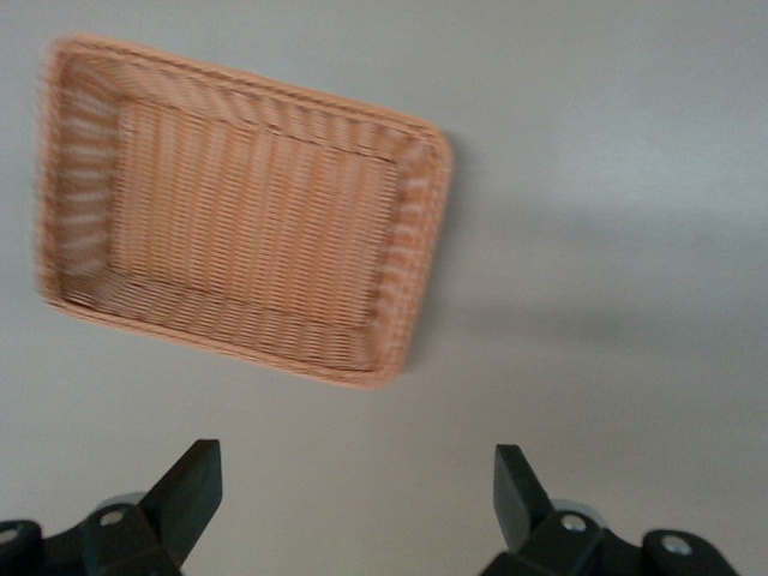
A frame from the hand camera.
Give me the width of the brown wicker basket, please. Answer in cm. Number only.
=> 24.0
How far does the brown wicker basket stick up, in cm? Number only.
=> 6.4
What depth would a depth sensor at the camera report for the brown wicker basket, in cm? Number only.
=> 45.4
